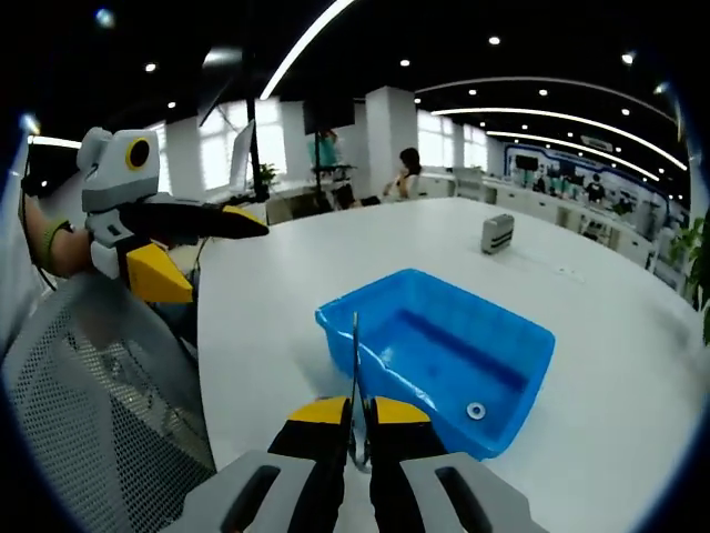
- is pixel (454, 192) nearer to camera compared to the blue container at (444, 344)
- Nope.
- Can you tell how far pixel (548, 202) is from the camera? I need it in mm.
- About 1705 mm.
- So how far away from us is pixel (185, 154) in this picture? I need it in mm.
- About 2668 mm.
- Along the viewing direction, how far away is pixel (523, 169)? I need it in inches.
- About 150.2 in.
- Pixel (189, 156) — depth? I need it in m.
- About 2.711 m.
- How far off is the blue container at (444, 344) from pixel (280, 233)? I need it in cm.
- About 51.5 cm.
